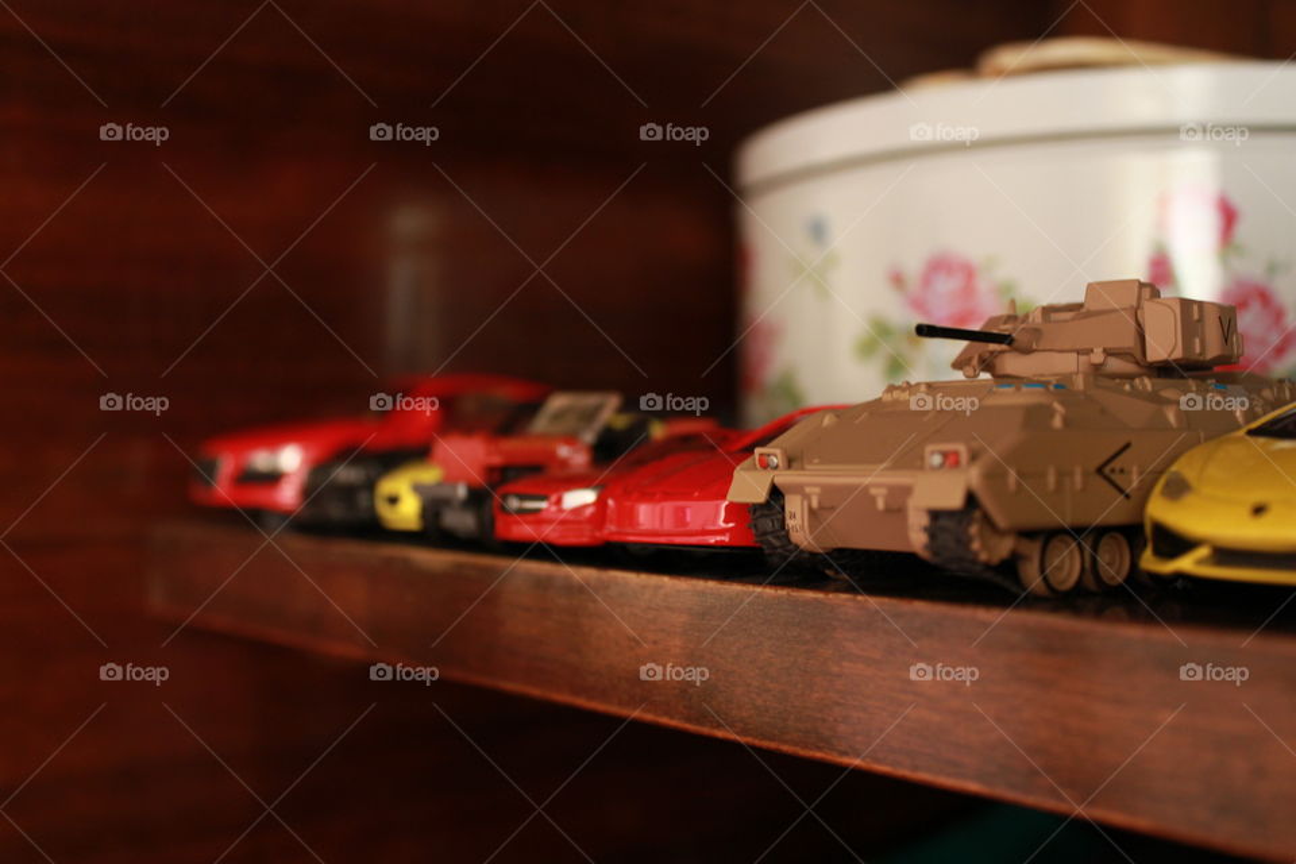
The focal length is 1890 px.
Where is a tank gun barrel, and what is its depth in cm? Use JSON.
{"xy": [963, 334], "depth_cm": 32.4}
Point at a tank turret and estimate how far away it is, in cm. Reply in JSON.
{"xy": [1102, 336], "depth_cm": 32.8}
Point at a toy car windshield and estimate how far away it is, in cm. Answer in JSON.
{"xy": [574, 415], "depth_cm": 41.8}
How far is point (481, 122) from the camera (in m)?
0.51
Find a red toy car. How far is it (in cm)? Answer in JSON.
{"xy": [375, 434], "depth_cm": 44.6}
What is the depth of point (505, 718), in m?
0.52
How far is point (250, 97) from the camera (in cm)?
47.8
